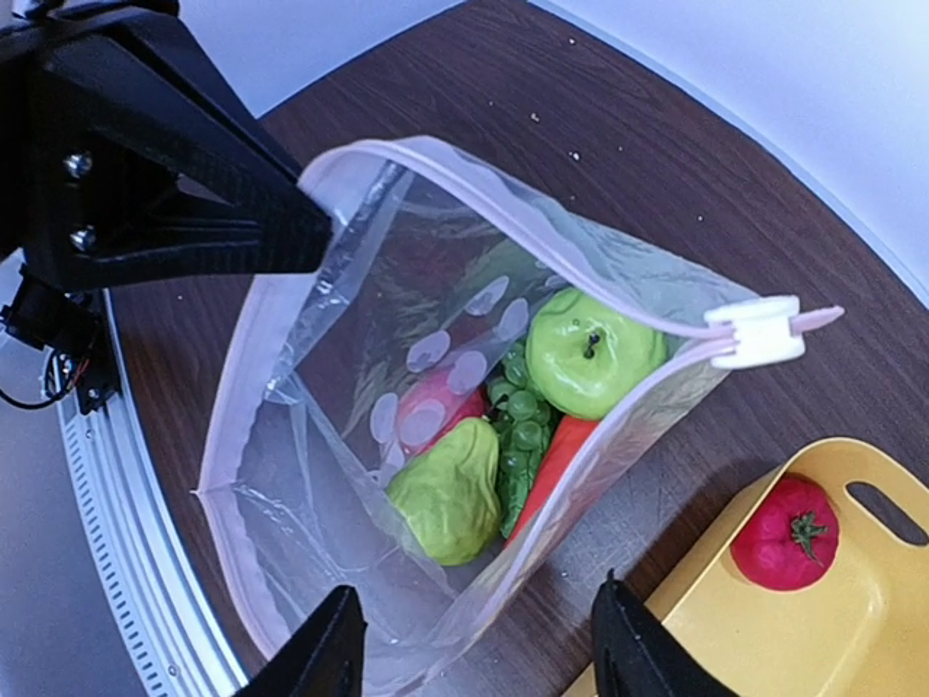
Q: how far till the fingertips are even with the green fruit at (x=450, y=494)
(a) 0.146 m (b) 0.095 m (c) 0.226 m (d) 0.061 m
A: (a)
Q: How much approach distance remains between the fingertips and the green apple at (x=592, y=349)?
(a) 0.161 m (b) 0.090 m
A: (a)
Q: I need the distance between the fingertips and the tomato at (x=784, y=530).
(a) 0.257 m (b) 0.862 m (c) 1.579 m (d) 0.471 m
A: (a)
Q: How far do I shift left or right to line up with the green apple at (x=592, y=349)?
(a) left by 0.059 m (b) right by 0.059 m
A: (b)
Q: How far do the fingertips need to slide left or right to match up with the green fruit at (x=450, y=494)? Use m.
A: left by 0.014 m
